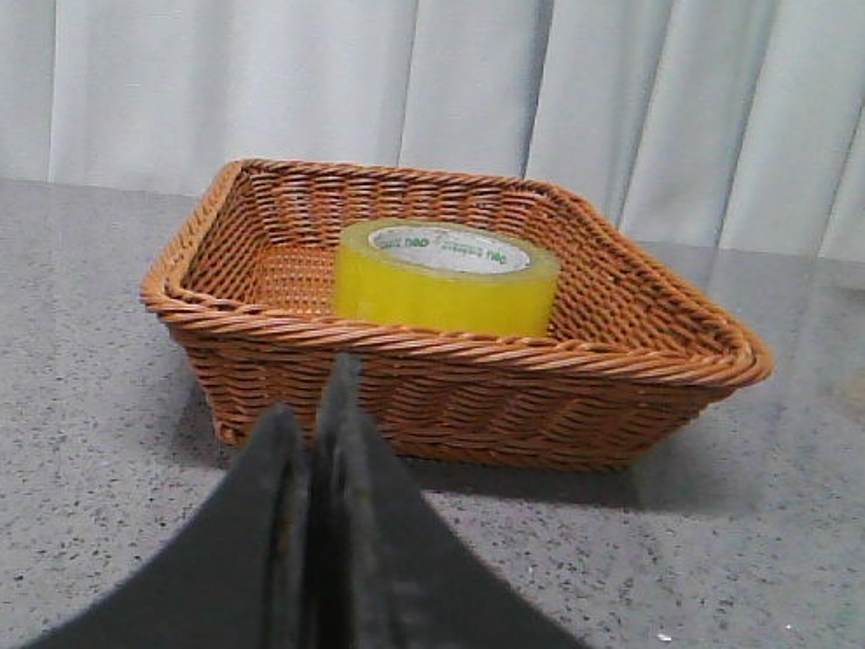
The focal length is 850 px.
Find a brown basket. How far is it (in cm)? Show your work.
Position in the image: (463, 397)
Opposite edges: (142, 292), (760, 340)
Span in the image = √((760 − 142)² + (340 − 292)²) = 620 px
True span ≈ 23.9 cm
Depth = focal length × true span / span in the image = 850 × 23.9 / 620 = 32.8 cm
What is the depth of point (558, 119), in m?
0.758
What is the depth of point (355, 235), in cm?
43.5
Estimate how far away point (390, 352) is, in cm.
30.0
